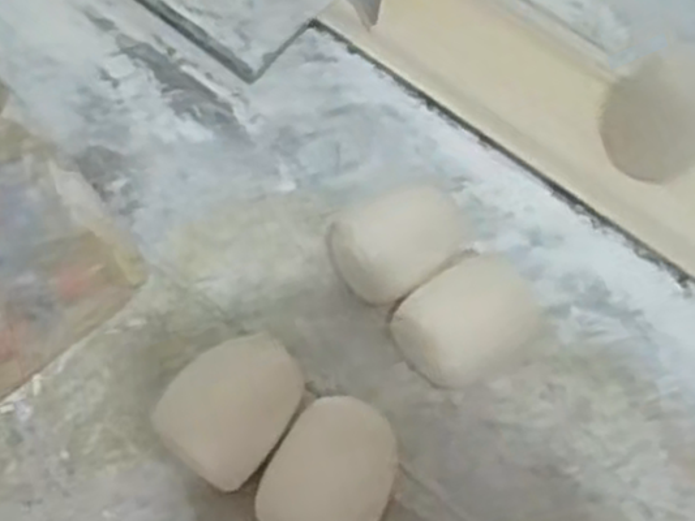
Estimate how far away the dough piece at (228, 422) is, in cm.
44.9
